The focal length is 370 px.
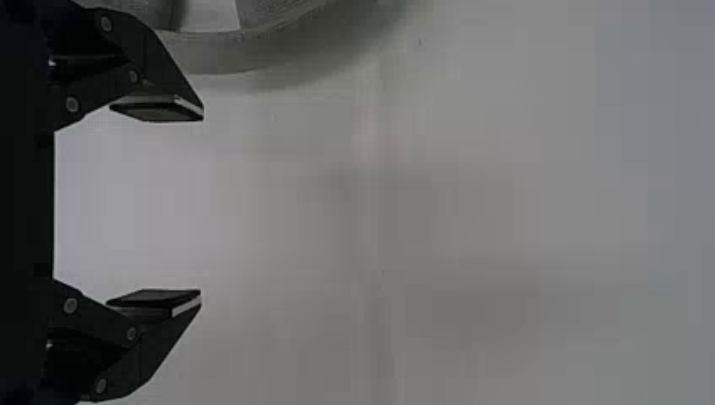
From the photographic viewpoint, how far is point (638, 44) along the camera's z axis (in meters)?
0.28

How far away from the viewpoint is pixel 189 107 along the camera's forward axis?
5.50 inches

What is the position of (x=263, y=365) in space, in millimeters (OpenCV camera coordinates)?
(-69, 115, 261)

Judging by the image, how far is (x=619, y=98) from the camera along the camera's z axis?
0.916 feet

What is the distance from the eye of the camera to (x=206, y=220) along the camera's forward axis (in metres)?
0.26

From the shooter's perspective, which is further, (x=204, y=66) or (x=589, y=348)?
(x=589, y=348)

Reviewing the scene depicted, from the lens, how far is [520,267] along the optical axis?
0.27 m

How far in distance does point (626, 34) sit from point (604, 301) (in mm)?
208

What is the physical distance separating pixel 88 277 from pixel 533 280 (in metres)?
0.32

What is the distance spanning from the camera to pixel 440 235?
0.877 ft

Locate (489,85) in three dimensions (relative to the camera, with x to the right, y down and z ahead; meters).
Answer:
(0.097, -0.090, 0.269)

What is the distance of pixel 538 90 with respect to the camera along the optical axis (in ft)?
0.89

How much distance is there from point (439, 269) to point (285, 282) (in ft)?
0.37

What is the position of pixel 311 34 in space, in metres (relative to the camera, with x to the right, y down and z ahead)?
(-0.033, -0.118, 0.249)

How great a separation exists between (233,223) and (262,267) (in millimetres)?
37

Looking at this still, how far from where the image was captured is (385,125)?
263 millimetres

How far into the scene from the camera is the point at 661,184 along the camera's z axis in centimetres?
28.3

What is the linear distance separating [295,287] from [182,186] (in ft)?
0.35

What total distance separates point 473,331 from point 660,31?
0.908ft
